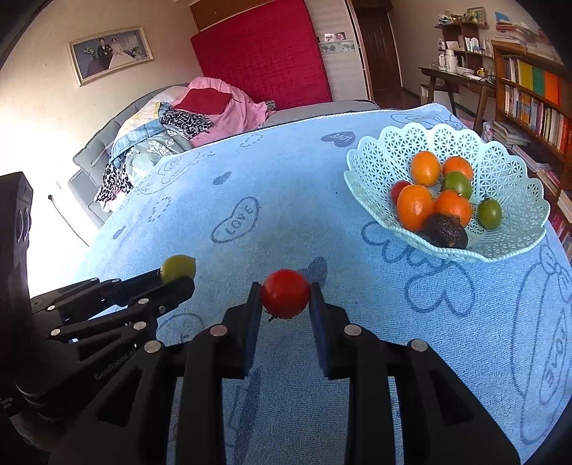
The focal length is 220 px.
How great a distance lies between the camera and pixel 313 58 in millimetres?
2163

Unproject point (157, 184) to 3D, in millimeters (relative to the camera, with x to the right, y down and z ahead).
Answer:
(-289, -116, 436)

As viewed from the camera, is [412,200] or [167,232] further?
[167,232]

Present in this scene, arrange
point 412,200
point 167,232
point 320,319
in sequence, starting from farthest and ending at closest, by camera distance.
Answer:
1. point 167,232
2. point 412,200
3. point 320,319

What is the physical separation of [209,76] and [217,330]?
369.4 centimetres

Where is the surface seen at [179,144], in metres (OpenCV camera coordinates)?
(-0.557, -0.484, 1.013)

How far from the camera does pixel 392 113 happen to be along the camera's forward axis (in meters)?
0.393

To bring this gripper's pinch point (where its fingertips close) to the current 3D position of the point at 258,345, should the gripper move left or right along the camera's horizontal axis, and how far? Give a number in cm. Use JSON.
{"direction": "left", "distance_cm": 2.0}

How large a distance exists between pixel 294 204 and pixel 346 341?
0.203 metres

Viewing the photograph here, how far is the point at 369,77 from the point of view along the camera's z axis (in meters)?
2.468

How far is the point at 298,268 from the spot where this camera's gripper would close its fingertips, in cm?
6.9

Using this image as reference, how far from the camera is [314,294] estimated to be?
0.359ft

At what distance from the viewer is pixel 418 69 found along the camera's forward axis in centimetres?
244.7

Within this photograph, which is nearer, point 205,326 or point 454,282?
point 454,282

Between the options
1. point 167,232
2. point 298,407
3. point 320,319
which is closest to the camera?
point 320,319

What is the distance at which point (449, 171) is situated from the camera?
0.604ft

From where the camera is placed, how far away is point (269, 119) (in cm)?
191.9

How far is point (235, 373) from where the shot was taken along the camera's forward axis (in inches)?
2.57

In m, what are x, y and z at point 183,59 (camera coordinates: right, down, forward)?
(-1.417, -2.476, 2.130)

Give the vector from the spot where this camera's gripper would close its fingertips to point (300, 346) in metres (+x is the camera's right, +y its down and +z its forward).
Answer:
(0.012, 0.046, 0.019)

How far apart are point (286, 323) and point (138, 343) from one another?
115 millimetres

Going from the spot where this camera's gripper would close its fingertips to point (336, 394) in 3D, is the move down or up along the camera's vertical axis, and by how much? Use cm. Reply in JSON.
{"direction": "down", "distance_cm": 7.0}

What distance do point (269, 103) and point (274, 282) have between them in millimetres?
3190

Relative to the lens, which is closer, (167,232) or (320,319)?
(320,319)

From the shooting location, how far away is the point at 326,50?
228.1cm

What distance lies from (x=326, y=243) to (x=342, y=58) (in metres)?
3.388

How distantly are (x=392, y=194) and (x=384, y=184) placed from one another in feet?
0.082
